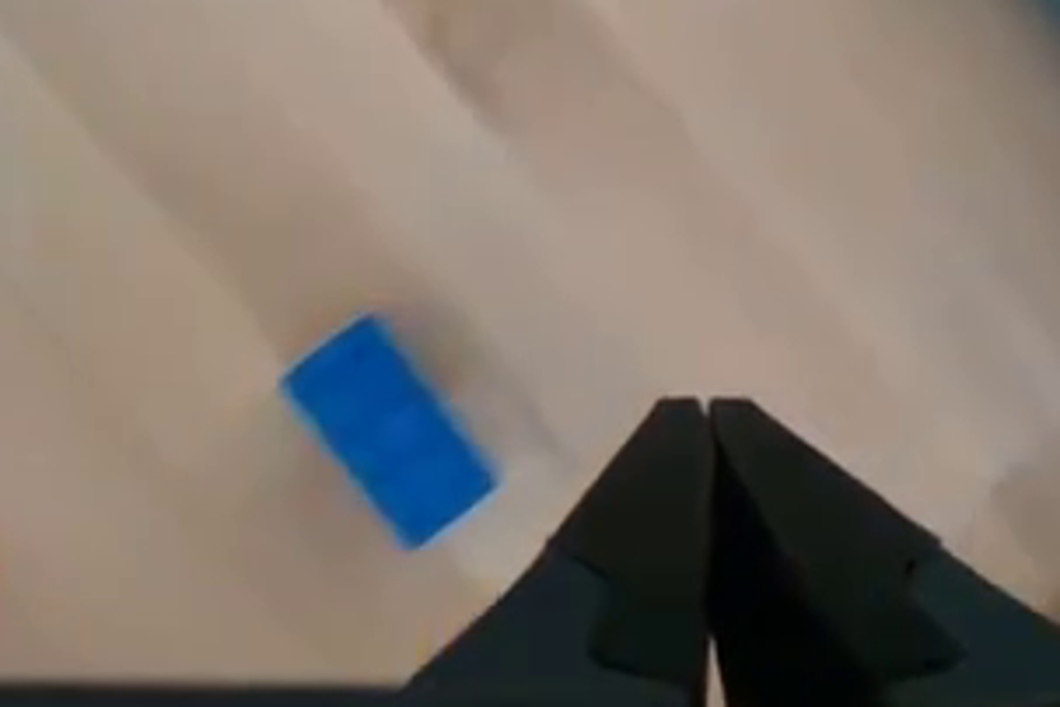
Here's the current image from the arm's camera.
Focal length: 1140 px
The block at (379, 414), length end to end?
[A] 6.4 cm [B] 3.1 cm [C] 1.5 cm [D] 0.7 cm
A
The block at (379, 414) less wide than 6 cm?
[A] Yes [B] No
A
Find the depth of the block at (379, 414).
[A] 23.1 cm [B] 33.2 cm
B
